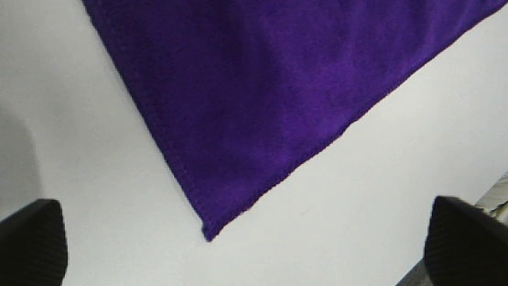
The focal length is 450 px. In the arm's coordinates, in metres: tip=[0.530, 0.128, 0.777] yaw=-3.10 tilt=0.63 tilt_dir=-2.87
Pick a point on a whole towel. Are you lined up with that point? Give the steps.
Whole towel: pixel (255, 30)
Spot straight below the gripper: (160, 172)
Offset right in the picture ≈ 0.043 m
Offset up in the picture ≈ 0.049 m
Picture right, in the arm's axes = (cos(yaw), sin(yaw)) = (cos(-3.10), sin(-3.10)) = (-0.999, -0.042)
Picture up, in the arm's axes = (-sin(yaw), cos(yaw)) = (0.042, -0.999)
Move = offset right × picture right + offset up × picture up = 0.043 × (-0.999, -0.042) + 0.049 × (0.042, -0.999) = (-0.041, -0.051) m
New position = tip + move = (0.530, 0.128) + (-0.041, -0.051) = (0.489, 0.077) m
Distance to move = √((-0.041)² + (-0.051)²) = 0.065 m
Lined up (within 0.02 m)? 0.065 ≥ 0.02, so no
